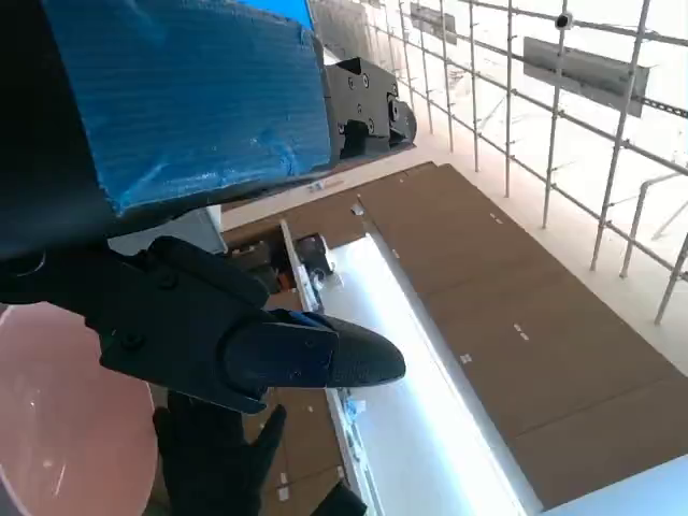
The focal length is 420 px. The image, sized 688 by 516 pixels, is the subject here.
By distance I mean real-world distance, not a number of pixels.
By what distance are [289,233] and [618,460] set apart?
2540mm

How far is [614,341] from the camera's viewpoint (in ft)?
6.930

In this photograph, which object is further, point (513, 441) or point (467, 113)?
point (467, 113)

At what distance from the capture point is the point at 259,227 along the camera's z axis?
3703 mm

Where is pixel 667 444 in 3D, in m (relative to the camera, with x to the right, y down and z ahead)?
(1.327, 0.752, 1.709)

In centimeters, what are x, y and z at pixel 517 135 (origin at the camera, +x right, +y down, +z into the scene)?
(142.9, -101.9, 342.2)

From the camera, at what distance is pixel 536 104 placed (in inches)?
120.52

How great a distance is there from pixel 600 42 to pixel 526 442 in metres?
2.237

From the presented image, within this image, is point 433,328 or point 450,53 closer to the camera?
point 433,328

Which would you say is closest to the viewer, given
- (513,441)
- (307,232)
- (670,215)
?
(513,441)

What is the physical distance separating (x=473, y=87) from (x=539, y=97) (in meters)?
0.731

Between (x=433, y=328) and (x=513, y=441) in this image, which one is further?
(x=433, y=328)

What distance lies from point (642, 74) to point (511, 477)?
215.6 centimetres

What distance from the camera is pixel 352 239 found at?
329.7 centimetres

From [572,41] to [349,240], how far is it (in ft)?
6.408

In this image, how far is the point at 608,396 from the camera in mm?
1908

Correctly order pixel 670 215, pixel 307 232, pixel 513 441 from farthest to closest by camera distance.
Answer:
pixel 307 232, pixel 670 215, pixel 513 441

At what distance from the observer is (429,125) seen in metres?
4.608

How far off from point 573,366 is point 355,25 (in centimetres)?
447.6

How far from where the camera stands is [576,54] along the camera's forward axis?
257.8 cm

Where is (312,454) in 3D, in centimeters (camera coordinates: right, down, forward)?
(-14.3, 91.5, 198.7)

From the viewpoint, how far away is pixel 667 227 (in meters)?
2.372

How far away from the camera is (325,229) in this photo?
11.378 feet
